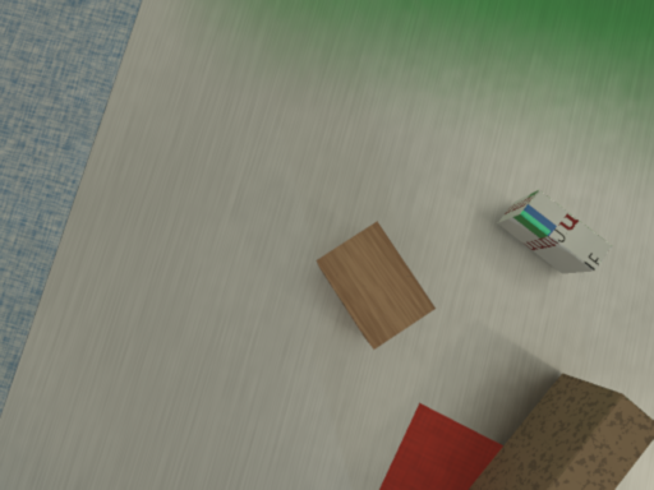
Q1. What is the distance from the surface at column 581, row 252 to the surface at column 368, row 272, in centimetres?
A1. 12.8 cm

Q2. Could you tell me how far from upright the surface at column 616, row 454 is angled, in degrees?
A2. 90 degrees

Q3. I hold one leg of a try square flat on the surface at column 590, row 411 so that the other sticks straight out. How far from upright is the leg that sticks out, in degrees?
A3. 90 degrees

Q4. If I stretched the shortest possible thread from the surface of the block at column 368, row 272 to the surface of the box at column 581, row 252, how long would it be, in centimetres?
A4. 7.6 cm

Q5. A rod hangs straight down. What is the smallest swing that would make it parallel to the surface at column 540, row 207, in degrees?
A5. 90 degrees

